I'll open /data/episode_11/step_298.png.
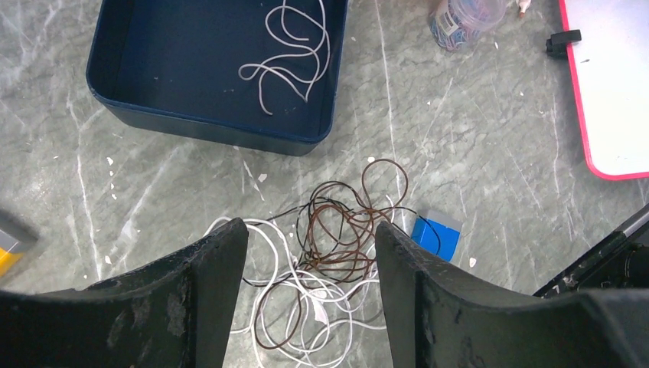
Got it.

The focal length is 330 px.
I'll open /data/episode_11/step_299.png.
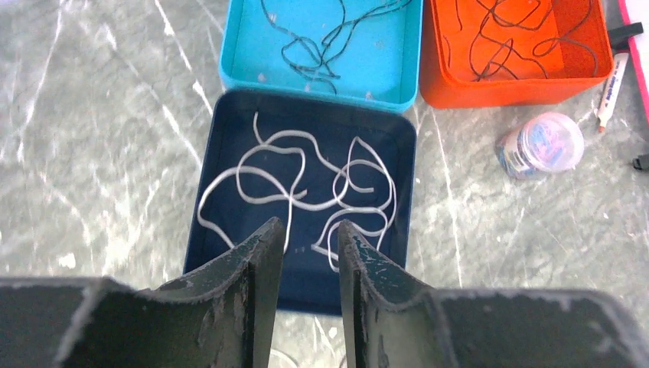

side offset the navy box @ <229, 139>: left 0.091 meters
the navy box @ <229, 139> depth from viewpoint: 0.337 meters
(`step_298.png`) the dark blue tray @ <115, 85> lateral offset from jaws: left 0.175 meters
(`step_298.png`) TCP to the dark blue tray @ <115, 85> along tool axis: 0.163 meters
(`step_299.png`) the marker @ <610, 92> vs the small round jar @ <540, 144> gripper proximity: the small round jar
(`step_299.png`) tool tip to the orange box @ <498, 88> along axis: 0.202 meters
